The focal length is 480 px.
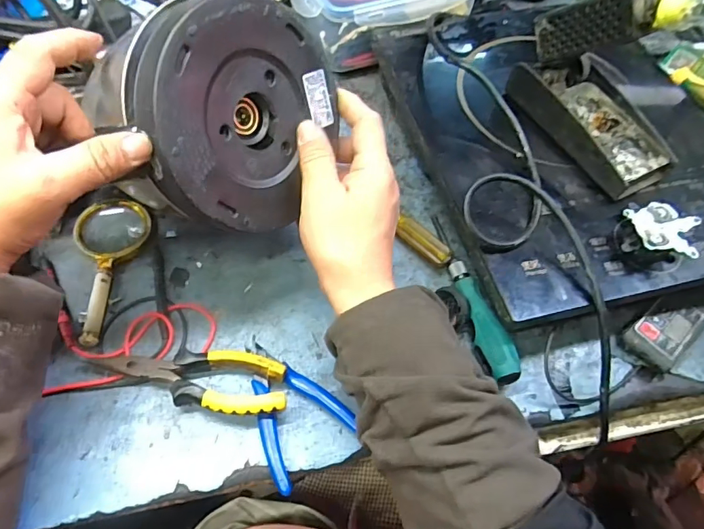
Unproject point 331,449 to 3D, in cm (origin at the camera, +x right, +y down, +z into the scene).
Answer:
(-1.7, 14.7, 37.1)

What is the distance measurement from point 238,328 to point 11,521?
0.210 m

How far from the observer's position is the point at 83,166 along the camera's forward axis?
0.268m

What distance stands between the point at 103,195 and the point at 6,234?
229mm

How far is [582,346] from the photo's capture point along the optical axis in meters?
0.448

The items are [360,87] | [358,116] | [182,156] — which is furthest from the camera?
[360,87]

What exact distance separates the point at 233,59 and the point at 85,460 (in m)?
0.310

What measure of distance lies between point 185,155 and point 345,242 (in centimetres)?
11.7

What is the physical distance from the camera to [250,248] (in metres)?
0.463

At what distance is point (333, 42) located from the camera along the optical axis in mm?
580

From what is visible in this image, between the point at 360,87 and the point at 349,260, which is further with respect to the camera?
the point at 360,87

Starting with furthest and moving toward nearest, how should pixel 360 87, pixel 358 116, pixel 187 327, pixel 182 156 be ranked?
pixel 360 87
pixel 187 327
pixel 358 116
pixel 182 156

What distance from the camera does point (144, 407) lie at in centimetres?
37.3

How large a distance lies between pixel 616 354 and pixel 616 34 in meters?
0.267

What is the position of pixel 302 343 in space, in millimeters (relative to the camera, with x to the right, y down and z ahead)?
(-45, 71, 418)

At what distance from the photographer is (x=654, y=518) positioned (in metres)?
1.084

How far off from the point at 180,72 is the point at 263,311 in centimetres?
21.3

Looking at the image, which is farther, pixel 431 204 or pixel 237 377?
pixel 431 204

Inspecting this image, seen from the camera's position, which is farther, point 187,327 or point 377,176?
point 187,327

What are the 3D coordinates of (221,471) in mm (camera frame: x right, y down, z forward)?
(-101, 160, 354)

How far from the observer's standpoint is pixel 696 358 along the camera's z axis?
449 millimetres

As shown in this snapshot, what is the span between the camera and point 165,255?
0.448m

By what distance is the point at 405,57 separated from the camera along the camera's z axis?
56.8 cm
